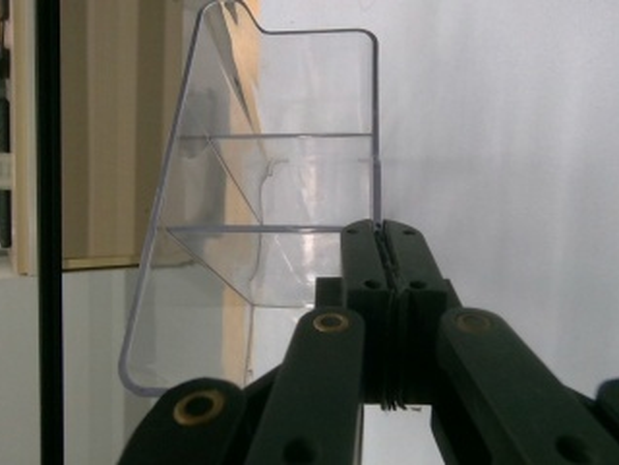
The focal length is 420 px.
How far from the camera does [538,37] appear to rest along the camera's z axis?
0.505ft

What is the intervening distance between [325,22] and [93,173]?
1.140 metres

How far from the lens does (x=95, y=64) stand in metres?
1.211

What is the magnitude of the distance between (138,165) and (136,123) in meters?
0.126

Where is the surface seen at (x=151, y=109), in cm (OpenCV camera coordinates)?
(-48.1, -37.7, 131.5)

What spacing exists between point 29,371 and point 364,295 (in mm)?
1480

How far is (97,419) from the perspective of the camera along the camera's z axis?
123.5 centimetres

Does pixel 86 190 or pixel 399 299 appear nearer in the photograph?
pixel 399 299

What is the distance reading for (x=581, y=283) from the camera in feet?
0.474

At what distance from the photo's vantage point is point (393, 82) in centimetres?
21.6

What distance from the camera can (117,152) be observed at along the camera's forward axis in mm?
1257

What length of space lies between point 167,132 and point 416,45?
1.269 m

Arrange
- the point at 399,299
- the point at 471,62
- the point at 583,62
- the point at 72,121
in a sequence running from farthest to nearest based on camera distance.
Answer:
the point at 72,121 → the point at 471,62 → the point at 583,62 → the point at 399,299

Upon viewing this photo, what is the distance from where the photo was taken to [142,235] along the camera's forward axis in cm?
131.3

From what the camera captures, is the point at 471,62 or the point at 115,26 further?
the point at 115,26

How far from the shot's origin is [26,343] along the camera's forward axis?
1.245 meters

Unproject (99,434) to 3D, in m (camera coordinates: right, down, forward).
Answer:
(-0.602, 0.583, 1.240)

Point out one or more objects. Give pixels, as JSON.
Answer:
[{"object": "clear holder", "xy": [264, 223]}]
